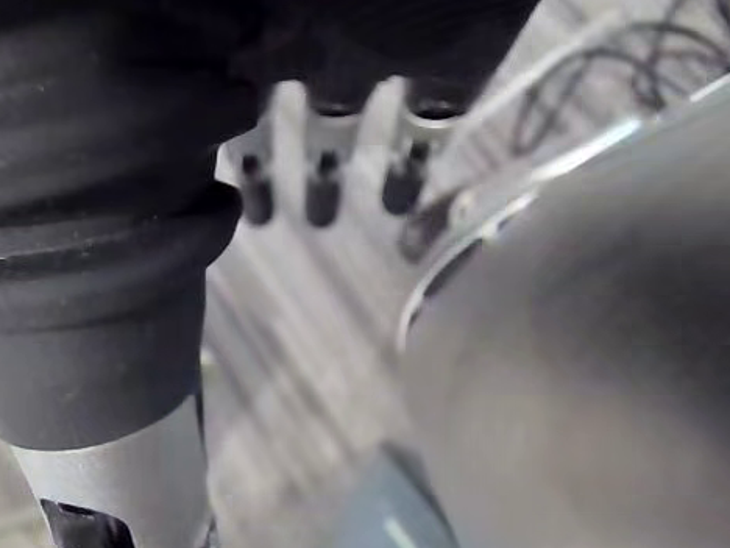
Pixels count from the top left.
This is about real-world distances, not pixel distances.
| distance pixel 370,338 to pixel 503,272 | 20 inches |
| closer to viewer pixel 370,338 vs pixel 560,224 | pixel 560,224 |
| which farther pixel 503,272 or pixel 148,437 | pixel 503,272 |
